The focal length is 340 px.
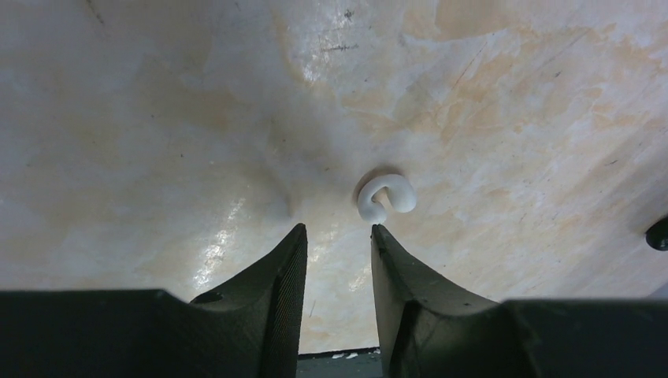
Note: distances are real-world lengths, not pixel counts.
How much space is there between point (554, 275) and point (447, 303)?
35.5cm

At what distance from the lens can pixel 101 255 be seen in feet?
0.435

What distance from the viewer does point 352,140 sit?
0.457ft

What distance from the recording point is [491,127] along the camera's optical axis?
164 mm

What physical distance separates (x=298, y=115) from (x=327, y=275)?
0.109 m

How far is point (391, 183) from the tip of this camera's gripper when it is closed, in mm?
34

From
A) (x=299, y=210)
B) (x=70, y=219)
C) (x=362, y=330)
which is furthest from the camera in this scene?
(x=362, y=330)

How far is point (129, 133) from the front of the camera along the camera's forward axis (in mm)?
106

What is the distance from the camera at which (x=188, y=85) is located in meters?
0.103

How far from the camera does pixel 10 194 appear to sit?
105mm

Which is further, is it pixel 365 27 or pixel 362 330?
pixel 362 330

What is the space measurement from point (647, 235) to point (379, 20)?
423 millimetres

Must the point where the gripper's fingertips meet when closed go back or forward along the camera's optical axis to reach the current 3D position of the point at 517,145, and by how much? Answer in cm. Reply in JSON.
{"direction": "forward", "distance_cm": 3.2}

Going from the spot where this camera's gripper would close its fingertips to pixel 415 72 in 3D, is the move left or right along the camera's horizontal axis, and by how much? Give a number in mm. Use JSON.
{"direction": "right", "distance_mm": 29}

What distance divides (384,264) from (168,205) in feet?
0.277

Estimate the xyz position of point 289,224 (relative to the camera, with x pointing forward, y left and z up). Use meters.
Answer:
(0.159, 0.023, -0.016)

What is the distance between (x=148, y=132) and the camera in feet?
0.353

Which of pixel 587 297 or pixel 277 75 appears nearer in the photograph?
pixel 277 75

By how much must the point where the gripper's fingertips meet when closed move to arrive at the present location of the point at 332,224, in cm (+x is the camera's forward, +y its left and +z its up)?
(2.1, 0.4, 0.1)

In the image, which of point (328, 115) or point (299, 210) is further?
point (299, 210)

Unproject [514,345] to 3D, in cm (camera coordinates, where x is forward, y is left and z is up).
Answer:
(3.5, -1.8, -1.6)

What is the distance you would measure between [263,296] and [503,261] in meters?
0.257

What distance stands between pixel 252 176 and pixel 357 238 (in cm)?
7.5

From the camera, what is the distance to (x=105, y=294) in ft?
0.112

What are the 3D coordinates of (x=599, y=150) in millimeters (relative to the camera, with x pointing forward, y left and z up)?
(215, -166, 25)

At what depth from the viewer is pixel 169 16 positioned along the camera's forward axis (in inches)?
3.52

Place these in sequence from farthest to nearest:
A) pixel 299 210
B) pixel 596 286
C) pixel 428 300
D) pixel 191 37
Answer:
pixel 596 286
pixel 299 210
pixel 191 37
pixel 428 300
